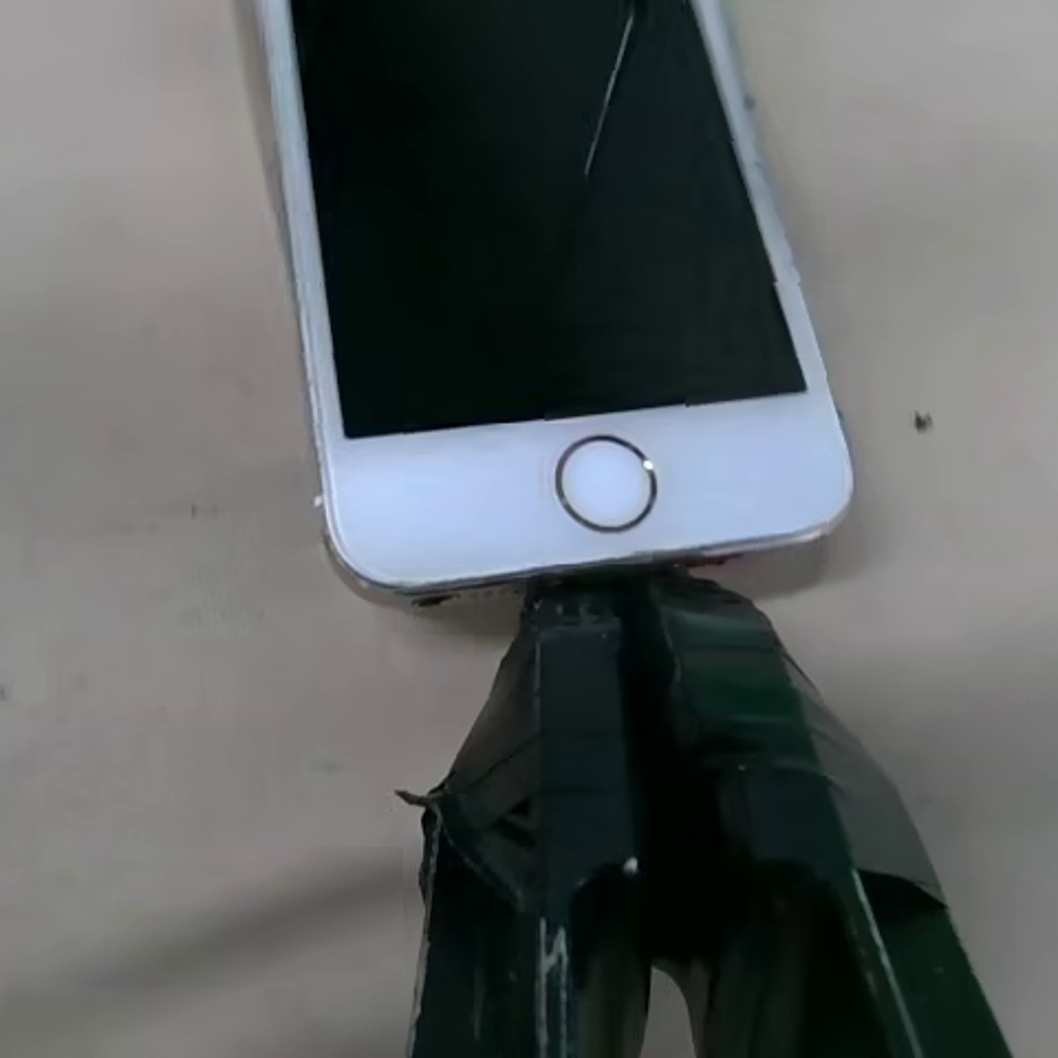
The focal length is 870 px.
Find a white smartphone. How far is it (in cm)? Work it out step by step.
Location: (567, 364)
Edges: (299, 308), (780, 230)
Span in the image = √((780 − 299)² + (308 − 230)²) = 487 px
True span ≈ 5.6 cm
Depth = focal length × true span / span in the image = 870 × 5.6 / 487 = 10.0 cm
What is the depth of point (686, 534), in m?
0.092
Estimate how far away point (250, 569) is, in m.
0.100
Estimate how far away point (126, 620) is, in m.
0.097
